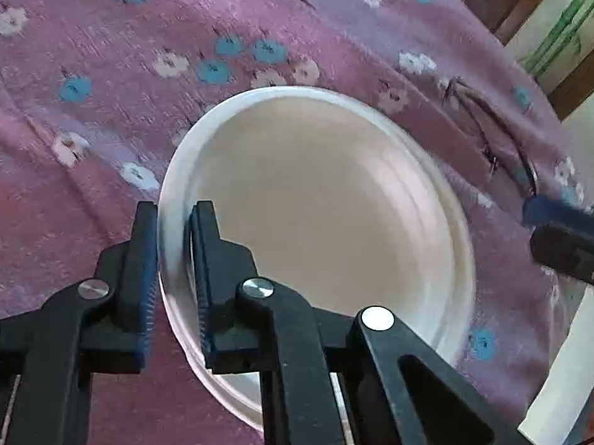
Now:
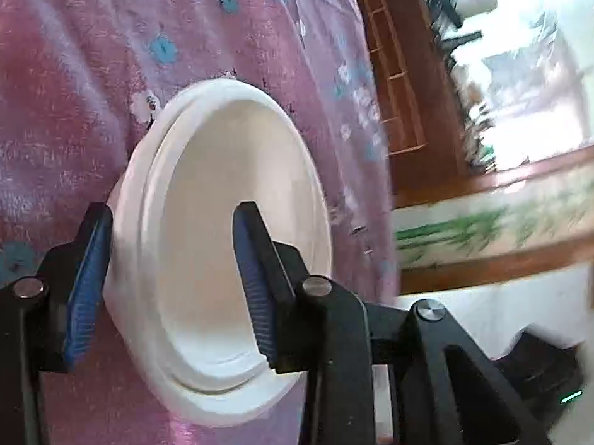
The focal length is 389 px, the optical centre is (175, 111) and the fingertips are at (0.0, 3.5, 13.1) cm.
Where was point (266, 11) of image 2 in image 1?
out of view
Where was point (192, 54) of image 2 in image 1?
[106, 70]
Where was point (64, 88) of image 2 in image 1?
out of view
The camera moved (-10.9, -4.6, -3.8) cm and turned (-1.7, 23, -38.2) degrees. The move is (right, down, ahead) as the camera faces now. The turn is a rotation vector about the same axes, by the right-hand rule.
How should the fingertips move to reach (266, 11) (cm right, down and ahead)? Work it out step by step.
Match in image 1: out of view, so can't triangulate
Depth by eye ≈ 30.1 cm
Right of the camera ≈ 7.4 cm
Down from the camera ≈ -8.1 cm
From the fingertips = (right, down, depth) − fingertips = (7.4, -8.1, 30.1) − (0.0, 3.5, 13.1) = (7.4, -11.6, 17.0) cm
If I closed now, would that point be between the fingertips? no
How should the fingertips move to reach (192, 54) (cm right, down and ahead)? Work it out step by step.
Match in image 1: (106, 70)
Lens distortion: small
Corrected for the turn = (106, 70) rotated by (1.7, -23, 38.2) degrees = (-11, -43)
Disparity in x = -11 − 192 = -203 px
Pixels from centre = -11 − 175 = -186 px
Depth = (focal length × move right − pixels from centre × move ahead) ÷ disparity = (389 × (-10.9) − (-186) × (-3.8)) ÷ (-203) = (-4240.1 − 706.8) ÷ (-203) = -4946.9 ÷ (-203) = 24.4 cm
Right of the camera = (x − centre x) × depth ÷ focal length = (192 − 175) × 24.4 ÷ 389 = 1.1 cm
Down from the camera = (y − centre y) × depth ÷ focal length = (54 − 111) × 24.4 ÷ 389 = -3.6 cm
From the fingertips = (right, down, depth) − fingertips = (1.1, -3.6, 24.4) − (0.0, 3.5, 13.1) = (1.1, -7.1, 11.3) cm
If I closed now, would that point be between the fingertips? no
